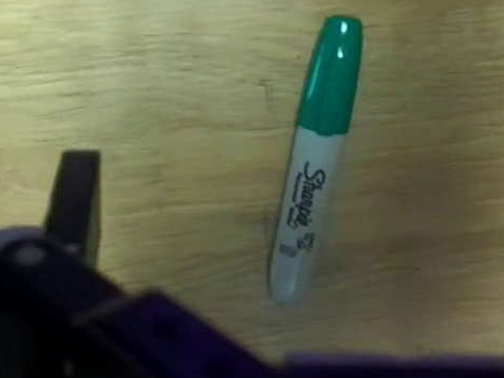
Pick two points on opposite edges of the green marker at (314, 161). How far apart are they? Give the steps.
Real size ≈ 14.0 cm
Edge pixels: (286, 301), (345, 17)
Apparent size = sqrt((345 - 286)^2 + (301 - 17)^2) = 290 px
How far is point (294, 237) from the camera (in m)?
0.36
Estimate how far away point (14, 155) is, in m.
0.37
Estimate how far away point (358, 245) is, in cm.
38.0
